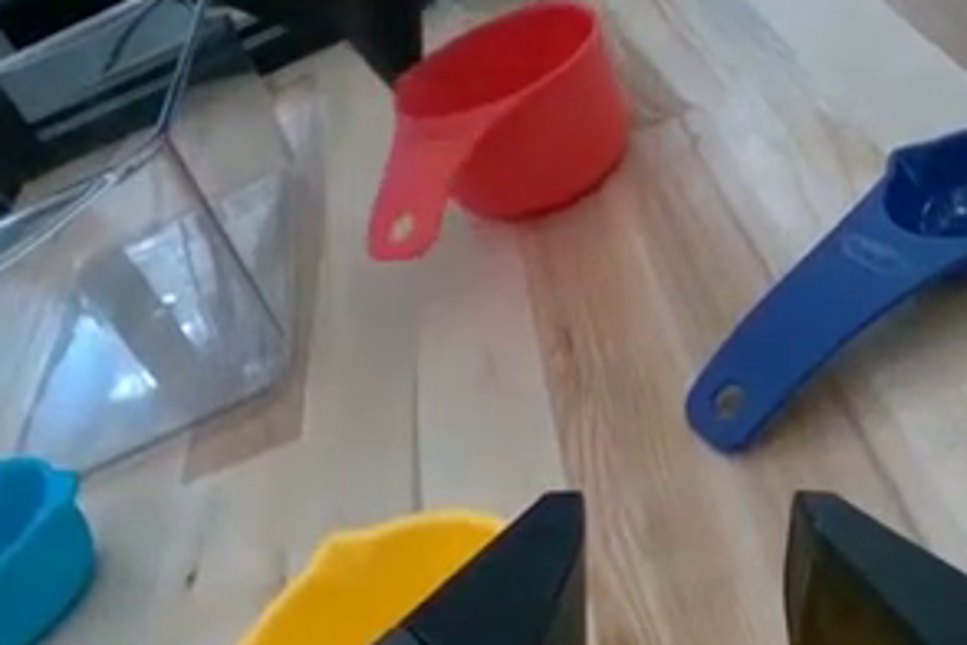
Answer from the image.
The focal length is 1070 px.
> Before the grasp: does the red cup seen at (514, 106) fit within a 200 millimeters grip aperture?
Yes
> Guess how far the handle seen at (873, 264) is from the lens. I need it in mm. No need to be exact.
Looks like 289 millimeters.
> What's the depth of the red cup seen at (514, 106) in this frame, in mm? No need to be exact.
Approximately 387 millimeters.
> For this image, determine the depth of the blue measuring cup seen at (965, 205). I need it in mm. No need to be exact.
310 millimeters or so.
